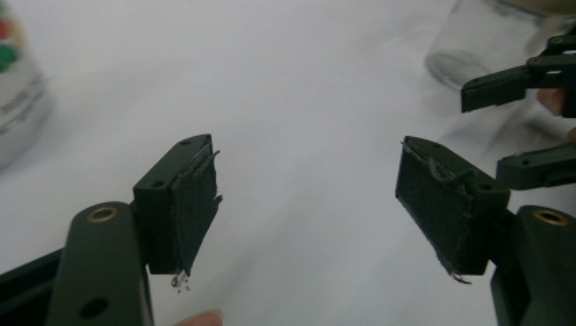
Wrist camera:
(1) Work out whether the spot at (x=23, y=194) or the spot at (x=188, y=188) is the more distant one.
Solution: the spot at (x=23, y=194)
(2) Work out whether the spot at (x=435, y=132) or the spot at (x=333, y=30) is the more distant one.
Solution: the spot at (x=333, y=30)
(3) Work out whether the spot at (x=477, y=135) or the spot at (x=269, y=148) is the more distant one.
Solution: the spot at (x=477, y=135)
(4) How far is the spot at (x=435, y=132) from the spot at (x=23, y=194)?
Solution: 10.3 inches
(5) Estimate how far from the lens the spot at (x=352, y=196) is.
Solution: 7.0 inches
(6) Distance, the spot at (x=477, y=135) to the spot at (x=352, y=196)?
Solution: 5.1 inches
